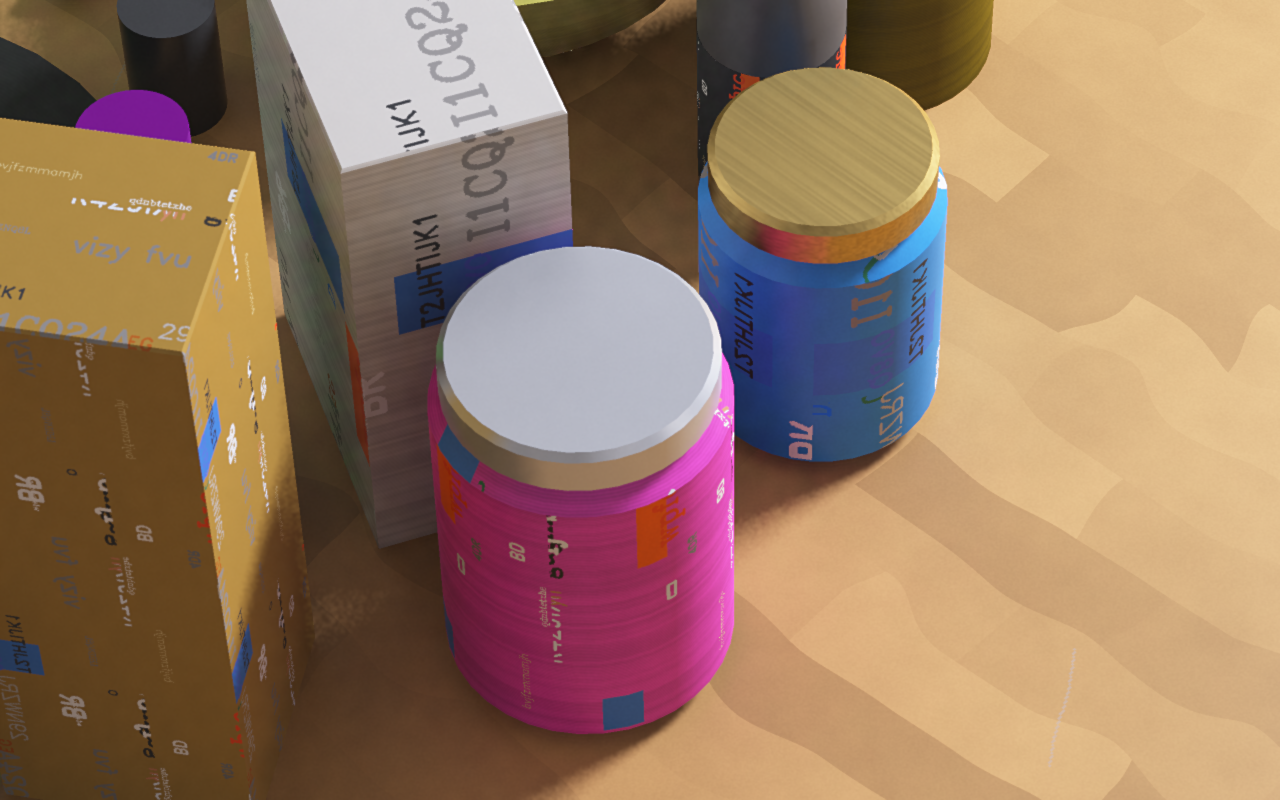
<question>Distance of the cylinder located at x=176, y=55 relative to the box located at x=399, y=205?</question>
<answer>About 205mm</answer>
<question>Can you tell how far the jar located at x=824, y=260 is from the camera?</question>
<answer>About 1176mm</answer>
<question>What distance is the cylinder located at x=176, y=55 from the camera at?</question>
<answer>About 1305mm</answer>
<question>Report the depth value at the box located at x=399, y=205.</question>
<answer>About 1123mm</answer>
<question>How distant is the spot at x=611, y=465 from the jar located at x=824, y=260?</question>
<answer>About 113mm</answer>
